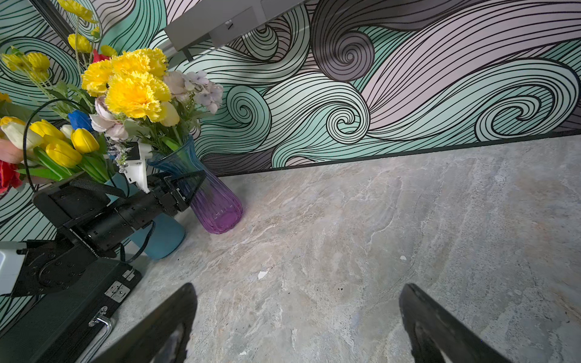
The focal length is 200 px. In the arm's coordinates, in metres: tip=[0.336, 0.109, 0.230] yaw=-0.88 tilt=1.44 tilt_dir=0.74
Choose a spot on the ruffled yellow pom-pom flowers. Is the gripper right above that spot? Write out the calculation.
Ruffled yellow pom-pom flowers: at (135, 91)
Spot straight below the gripper: below the image
Error right in the image ≈ -0.206 m
Error up in the image ≈ 0.252 m
Image right, in the arm's axes = (cos(yaw), sin(yaw)) = (cos(-0.88), sin(-0.88)) = (0.637, -0.771)
Image up, in the arm's axes = (-sin(yaw), cos(yaw)) = (0.771, 0.637)
Move = error right × image right + error up × image up = -0.206 × (0.637, -0.771) + 0.252 × (0.771, 0.637) = (0.063, 0.319) m
New position = tip + move = (0.336, 0.109) + (0.063, 0.319) = (0.399, 0.428) m
Length of the move = √(0.063² + 0.319²) = 0.325 m
Lined up (within 0.02 m)? 0.325 ≥ 0.02, so no
